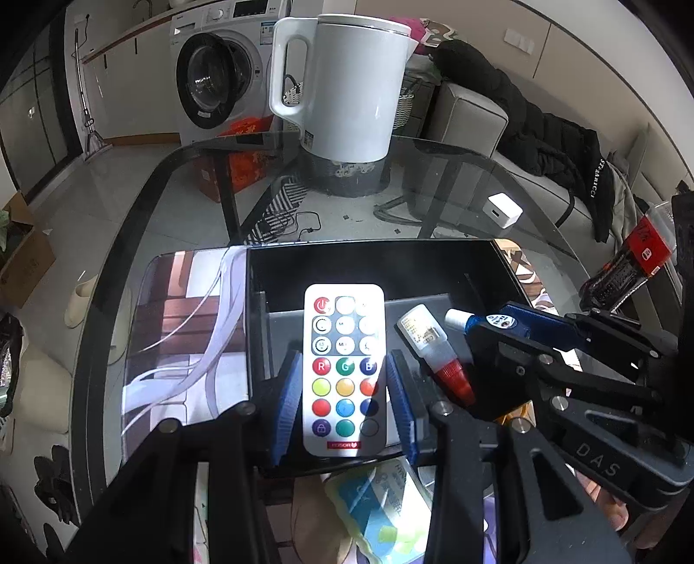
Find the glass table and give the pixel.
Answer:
[143, 208]

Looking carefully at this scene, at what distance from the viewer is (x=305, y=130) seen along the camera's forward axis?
34.5 cm

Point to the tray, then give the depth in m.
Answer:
[373, 265], 0.174 m

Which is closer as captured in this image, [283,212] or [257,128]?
[283,212]

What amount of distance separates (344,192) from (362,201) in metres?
0.027

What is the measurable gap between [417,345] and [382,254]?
0.069 metres

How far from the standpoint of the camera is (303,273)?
6.60 inches

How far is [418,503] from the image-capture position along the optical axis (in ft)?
0.387

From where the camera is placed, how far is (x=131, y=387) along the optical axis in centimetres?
14.3

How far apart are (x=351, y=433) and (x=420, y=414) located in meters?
0.045

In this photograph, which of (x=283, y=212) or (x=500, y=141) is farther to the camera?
(x=500, y=141)

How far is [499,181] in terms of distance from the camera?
42.5 centimetres

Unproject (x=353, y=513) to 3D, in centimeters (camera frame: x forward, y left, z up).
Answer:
(11.2, -0.5, -12.8)

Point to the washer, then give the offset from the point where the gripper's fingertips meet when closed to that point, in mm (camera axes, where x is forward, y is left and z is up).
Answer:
(213, 83), offset (686, 593, 955)

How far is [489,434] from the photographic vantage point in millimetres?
66

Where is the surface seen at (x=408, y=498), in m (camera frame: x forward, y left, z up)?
(0.119, -0.038, -0.126)

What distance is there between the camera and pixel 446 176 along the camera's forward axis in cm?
38.2

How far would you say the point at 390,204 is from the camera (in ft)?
1.010

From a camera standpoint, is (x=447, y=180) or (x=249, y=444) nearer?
(x=249, y=444)
